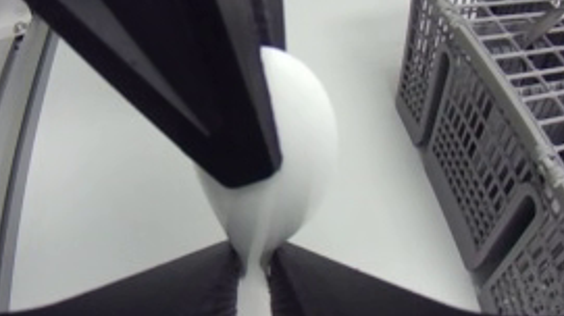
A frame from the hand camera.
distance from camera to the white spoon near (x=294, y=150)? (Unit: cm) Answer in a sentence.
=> The camera is 8.1 centimetres from the white spoon near (x=294, y=150).
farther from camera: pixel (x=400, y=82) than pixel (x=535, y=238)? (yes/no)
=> yes
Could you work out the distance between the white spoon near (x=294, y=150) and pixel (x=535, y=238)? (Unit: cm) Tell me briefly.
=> Straight line: 15.9 centimetres.
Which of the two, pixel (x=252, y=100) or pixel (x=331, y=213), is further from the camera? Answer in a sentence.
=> That would be pixel (x=331, y=213).
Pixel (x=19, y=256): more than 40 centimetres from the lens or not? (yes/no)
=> no
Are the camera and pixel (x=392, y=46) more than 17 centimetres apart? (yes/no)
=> yes
